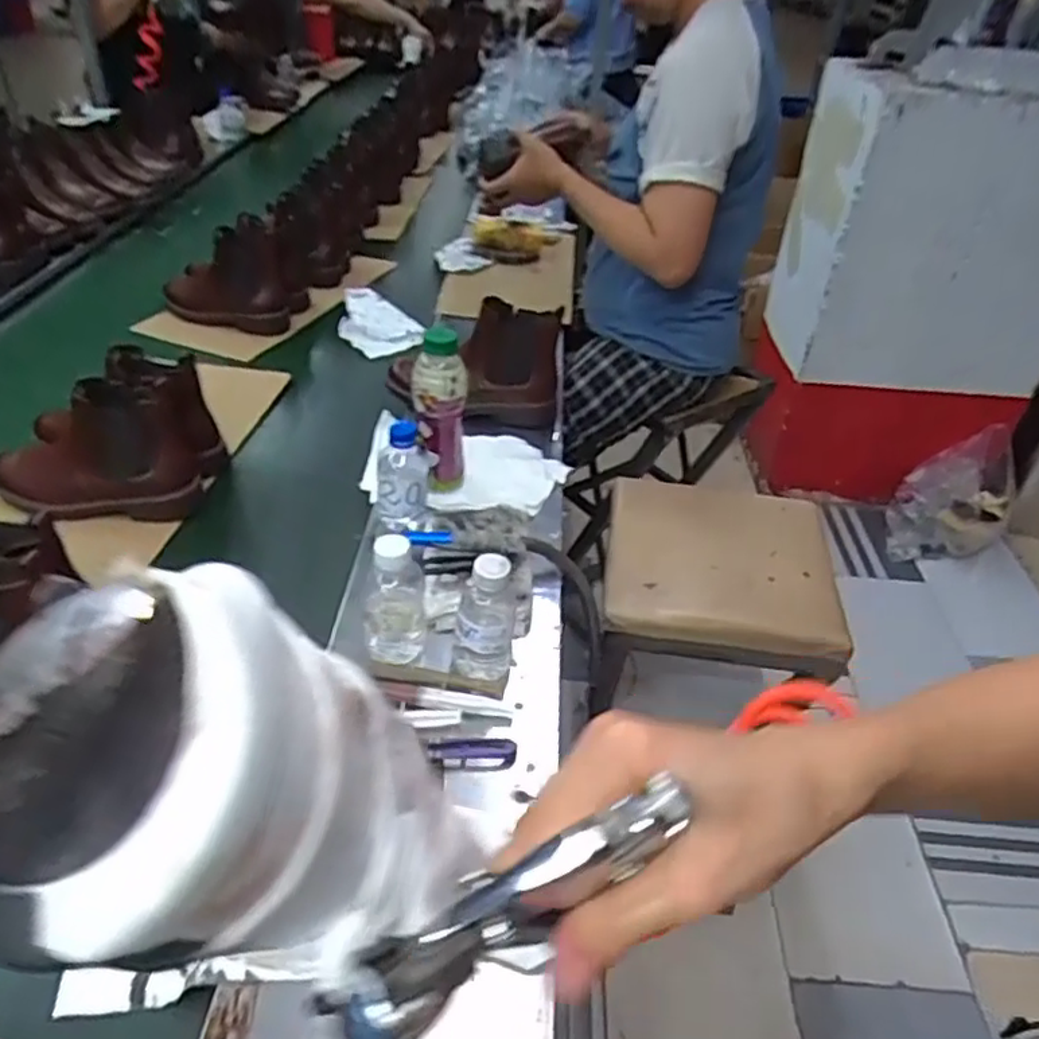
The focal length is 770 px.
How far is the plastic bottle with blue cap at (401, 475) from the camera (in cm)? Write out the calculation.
Edges: (406, 419), (399, 531)
True size ≈ 12.9 cm
Size in pixels = sqrt((406 - 399)^2 + (531 - 419)^2) = 112 px
Distance = focal length * true size / size in pixels = 770 * 12.9 / 112 = 88.7 cm
